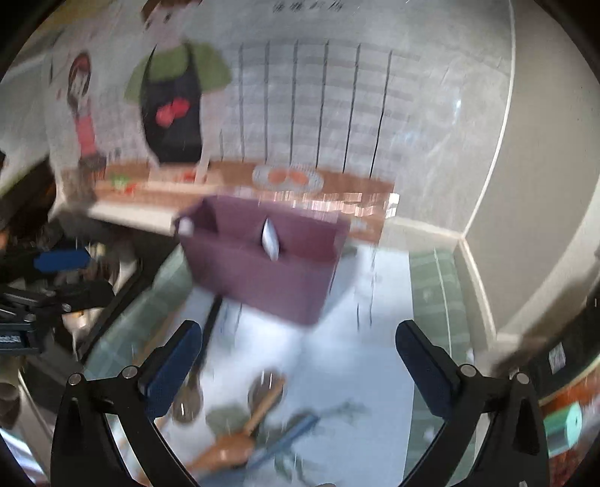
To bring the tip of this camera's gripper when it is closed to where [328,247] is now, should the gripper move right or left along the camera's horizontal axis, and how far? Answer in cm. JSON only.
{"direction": "right", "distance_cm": 3.3}

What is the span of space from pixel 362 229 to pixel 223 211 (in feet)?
0.699

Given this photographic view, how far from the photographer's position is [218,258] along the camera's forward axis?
0.227 meters

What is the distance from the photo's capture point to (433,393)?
6.3cm

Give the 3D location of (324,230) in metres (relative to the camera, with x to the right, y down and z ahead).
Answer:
(0.028, -0.027, 0.254)

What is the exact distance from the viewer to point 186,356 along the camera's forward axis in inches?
3.25

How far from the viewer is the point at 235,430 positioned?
167mm

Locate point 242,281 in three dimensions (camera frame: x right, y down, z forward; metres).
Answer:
(-0.060, 0.029, 0.241)

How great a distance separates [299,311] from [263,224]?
11.1 cm

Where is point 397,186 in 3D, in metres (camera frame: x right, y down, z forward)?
(0.145, -0.100, 0.308)

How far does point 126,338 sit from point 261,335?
17.2 cm

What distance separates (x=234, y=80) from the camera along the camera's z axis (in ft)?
0.842

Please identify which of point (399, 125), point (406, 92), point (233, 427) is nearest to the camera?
point (233, 427)

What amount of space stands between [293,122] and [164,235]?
0.296m

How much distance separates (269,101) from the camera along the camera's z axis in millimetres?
272

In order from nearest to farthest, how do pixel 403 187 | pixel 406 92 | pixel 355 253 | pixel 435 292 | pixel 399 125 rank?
pixel 406 92
pixel 399 125
pixel 435 292
pixel 403 187
pixel 355 253

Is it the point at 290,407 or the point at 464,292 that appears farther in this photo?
the point at 464,292

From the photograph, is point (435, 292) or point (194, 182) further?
point (194, 182)

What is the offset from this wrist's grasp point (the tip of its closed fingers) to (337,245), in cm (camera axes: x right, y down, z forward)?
(3.4, -4.5, 8.3)

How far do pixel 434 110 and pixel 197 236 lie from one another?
0.327 m

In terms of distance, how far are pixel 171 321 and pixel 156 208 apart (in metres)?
0.318

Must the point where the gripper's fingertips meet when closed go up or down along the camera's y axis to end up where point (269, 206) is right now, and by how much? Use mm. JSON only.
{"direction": "up", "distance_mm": 92}

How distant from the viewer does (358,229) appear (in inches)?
14.18

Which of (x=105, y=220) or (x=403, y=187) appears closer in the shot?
(x=403, y=187)

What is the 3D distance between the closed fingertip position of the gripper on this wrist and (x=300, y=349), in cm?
13.1

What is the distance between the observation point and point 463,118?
20.9 centimetres

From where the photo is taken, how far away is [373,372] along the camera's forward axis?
0.714 ft
